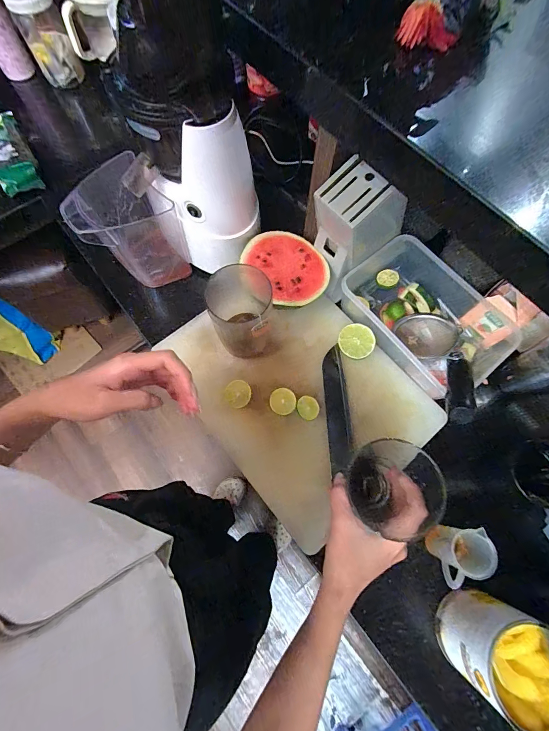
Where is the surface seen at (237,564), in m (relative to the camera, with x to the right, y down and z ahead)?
(-0.127, 0.679, 1.108)

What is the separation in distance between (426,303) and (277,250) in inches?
11.18

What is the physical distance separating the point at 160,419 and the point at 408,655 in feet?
3.493

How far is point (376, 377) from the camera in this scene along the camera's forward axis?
1.751 ft

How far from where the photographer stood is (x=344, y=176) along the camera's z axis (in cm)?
43.1

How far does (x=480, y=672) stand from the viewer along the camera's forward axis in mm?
344

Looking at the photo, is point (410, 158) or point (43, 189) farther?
point (43, 189)

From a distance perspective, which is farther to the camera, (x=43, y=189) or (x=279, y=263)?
(x=43, y=189)

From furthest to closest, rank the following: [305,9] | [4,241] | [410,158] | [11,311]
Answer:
[11,311] → [4,241] → [305,9] → [410,158]

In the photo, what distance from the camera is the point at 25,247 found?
2.794 feet

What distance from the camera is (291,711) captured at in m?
0.273

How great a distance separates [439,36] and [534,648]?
659 millimetres

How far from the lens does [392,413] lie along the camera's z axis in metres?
0.509

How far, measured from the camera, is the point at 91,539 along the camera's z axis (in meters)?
0.229

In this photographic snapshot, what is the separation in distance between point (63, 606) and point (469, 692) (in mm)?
828

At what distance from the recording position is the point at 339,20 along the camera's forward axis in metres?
0.504

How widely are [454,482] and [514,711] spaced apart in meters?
0.255

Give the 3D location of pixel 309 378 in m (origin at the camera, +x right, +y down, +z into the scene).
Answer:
(0.058, 0.021, 0.538)

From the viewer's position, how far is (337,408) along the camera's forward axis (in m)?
0.516

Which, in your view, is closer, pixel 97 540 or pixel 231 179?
pixel 97 540

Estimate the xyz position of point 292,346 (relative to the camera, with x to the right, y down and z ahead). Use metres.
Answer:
(0.030, -0.031, 0.548)

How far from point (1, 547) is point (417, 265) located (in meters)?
0.645

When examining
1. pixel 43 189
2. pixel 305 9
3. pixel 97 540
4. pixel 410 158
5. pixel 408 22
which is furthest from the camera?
pixel 43 189
